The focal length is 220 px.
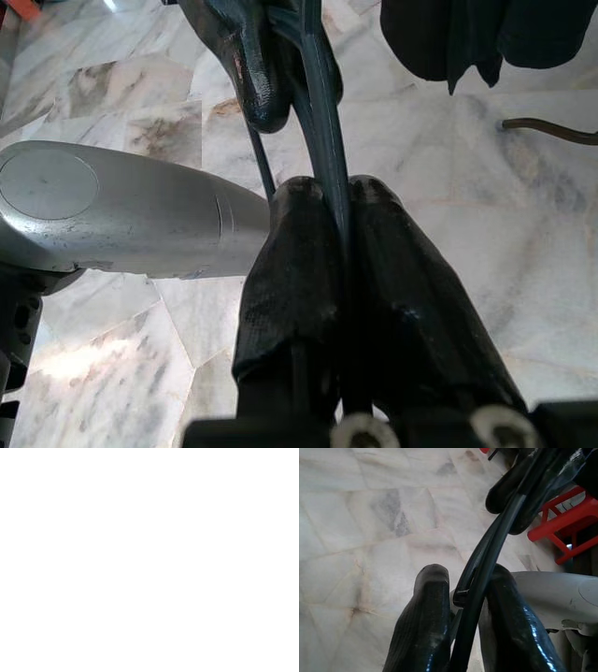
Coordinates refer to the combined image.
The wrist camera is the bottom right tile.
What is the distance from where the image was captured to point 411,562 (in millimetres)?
876

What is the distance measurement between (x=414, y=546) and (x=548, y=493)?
0.82 metres

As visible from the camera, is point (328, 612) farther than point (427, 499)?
No

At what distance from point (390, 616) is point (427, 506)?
54.3cm

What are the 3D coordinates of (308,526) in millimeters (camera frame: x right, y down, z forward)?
(-503, -121, 757)

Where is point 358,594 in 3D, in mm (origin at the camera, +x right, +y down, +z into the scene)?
(-313, 120, 737)

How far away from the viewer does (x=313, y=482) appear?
0.82 m

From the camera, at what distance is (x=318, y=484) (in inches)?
32.54

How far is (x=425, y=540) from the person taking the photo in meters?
0.95

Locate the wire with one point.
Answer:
(498, 537)

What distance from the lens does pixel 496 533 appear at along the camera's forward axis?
8.2 centimetres

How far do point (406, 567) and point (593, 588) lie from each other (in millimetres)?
687

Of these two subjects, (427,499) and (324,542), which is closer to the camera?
(324,542)

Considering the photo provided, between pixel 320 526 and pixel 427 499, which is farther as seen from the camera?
pixel 427 499

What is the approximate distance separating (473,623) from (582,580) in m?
0.27

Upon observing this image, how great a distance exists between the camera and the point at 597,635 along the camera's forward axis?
0.820ft

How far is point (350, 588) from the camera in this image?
2.404 feet

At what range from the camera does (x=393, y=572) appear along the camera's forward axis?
2.709 ft
